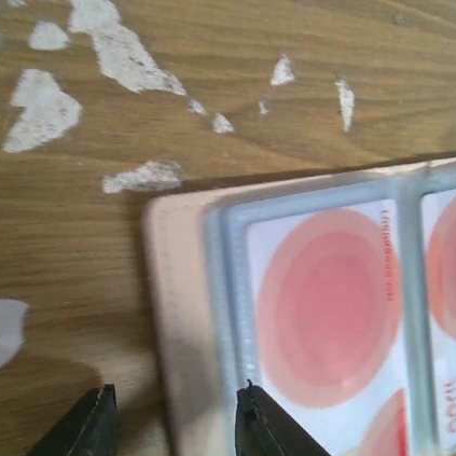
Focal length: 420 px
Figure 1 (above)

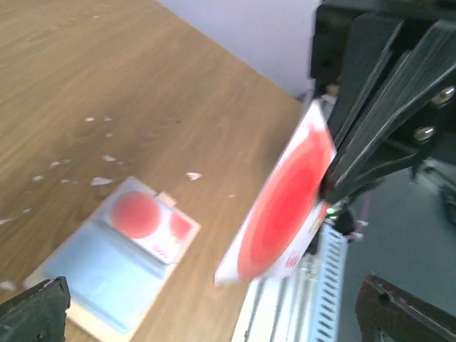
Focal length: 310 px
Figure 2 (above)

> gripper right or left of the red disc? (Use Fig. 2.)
right
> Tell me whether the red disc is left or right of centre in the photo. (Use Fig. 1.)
right
